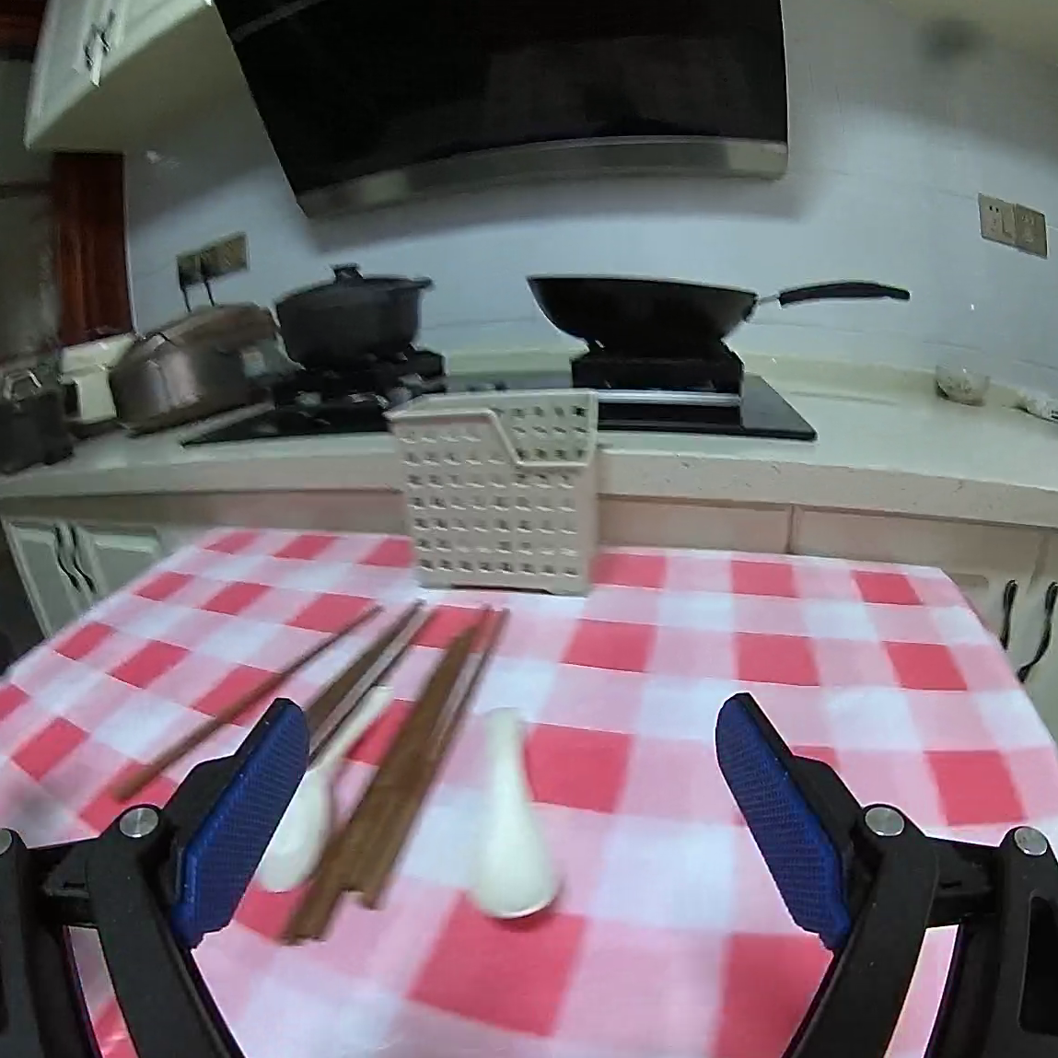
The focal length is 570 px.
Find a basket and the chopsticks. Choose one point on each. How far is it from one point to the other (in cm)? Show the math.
Basket: pixel (502, 499), depth ≈ 42.5 cm
Chopsticks: pixel (410, 757), depth ≈ 28.3 cm
Offset across the image ≈ 15.5 cm
Depth offset = 42.5 − 28.3 = 14.2 cm
Distance = √(offset across the image² + depth offset²) = √(15.5² + 14.2²) = 21.0 cm
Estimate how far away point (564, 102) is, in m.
0.690
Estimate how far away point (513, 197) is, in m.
0.917
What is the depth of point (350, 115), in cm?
75.1
